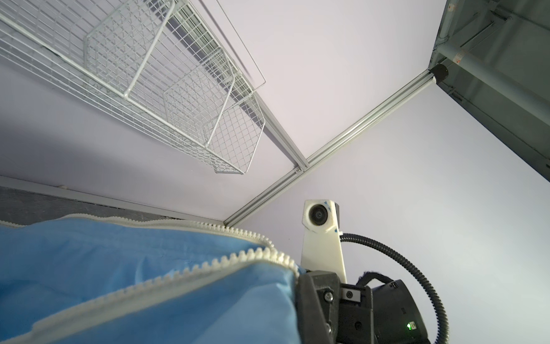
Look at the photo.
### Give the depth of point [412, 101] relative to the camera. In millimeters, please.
729 millimetres

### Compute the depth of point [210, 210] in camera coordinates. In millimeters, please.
774 millimetres

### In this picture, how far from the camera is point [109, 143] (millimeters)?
427 millimetres

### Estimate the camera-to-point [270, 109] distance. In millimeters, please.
522 millimetres

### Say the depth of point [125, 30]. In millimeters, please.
300 millimetres

